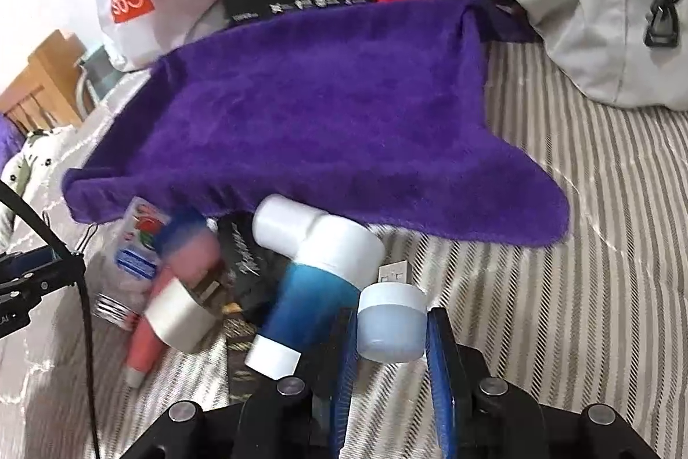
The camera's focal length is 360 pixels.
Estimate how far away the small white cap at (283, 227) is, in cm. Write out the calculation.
Real span ≈ 2.7 cm
Endpoints: (274, 251), (294, 201)
Apparent span = √((294 - 274)² + (251 - 201)²) = 54 px
Depth = focal length · real span / apparent span = 360 · 2.7 / 54 = 18.0 cm
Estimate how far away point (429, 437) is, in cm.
12.9
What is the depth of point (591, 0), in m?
0.163
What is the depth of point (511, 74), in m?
0.252
